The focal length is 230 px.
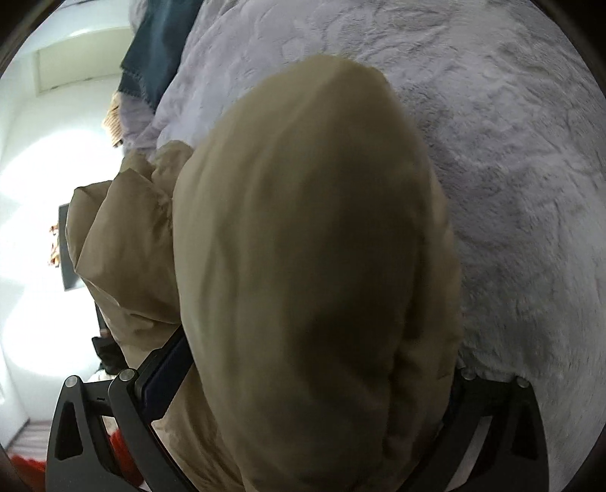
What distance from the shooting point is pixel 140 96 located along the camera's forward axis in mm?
333

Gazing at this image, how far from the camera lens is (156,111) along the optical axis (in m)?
0.37
